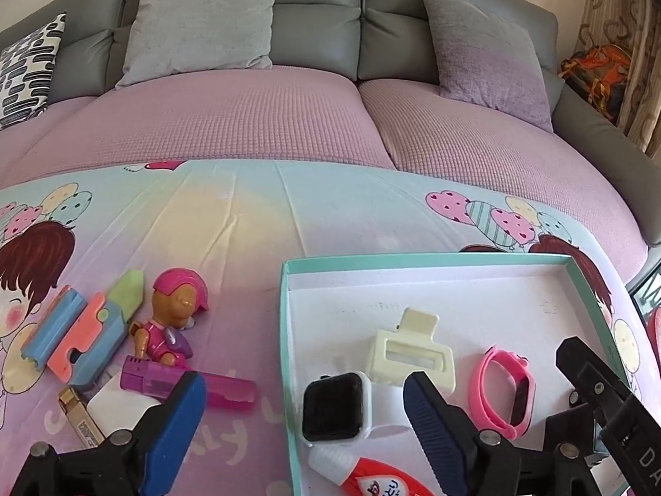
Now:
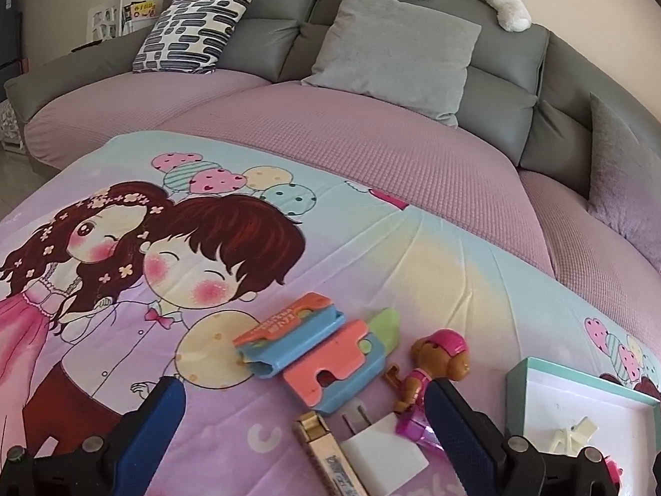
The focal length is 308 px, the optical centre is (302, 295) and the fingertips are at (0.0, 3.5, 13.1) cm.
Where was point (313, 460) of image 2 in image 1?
[79, 429]
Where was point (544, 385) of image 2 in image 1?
[337, 286]
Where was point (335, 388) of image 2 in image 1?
[81, 361]
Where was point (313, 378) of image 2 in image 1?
[64, 358]
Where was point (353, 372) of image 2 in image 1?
[93, 342]
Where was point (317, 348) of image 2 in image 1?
[67, 331]
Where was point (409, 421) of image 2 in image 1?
[125, 374]
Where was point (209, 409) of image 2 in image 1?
[21, 409]
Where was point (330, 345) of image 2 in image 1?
[75, 324]
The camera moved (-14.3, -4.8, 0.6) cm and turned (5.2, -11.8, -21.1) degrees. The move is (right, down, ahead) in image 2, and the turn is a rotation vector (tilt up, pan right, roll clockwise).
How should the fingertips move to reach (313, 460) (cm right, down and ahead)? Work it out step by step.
Match in image 1: (79, 429)
Lens distortion: too large to triangulate
Estimated depth ≈ 16.2 cm
Right of the camera ≈ 0.6 cm
Down from the camera ≈ 9.7 cm
Offset = (right, down, depth) − fingertips = (0.6, 9.7, 16.2) − (0.0, 3.5, 13.1) = (0.6, 6.2, 3.1) cm
Is that point where the fingertips would close? no
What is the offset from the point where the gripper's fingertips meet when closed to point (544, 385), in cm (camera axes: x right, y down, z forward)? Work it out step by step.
Match in image 1: (337, 286)
Lens distortion: too large to triangulate
Estimated depth ≈ 20.3 cm
Right of the camera ≈ 21.6 cm
Down from the camera ≈ 8.0 cm
Offset = (right, down, depth) − fingertips = (21.6, 8.0, 20.3) − (0.0, 3.5, 13.1) = (21.6, 4.5, 7.2) cm
Is that point where the fingertips would close? no
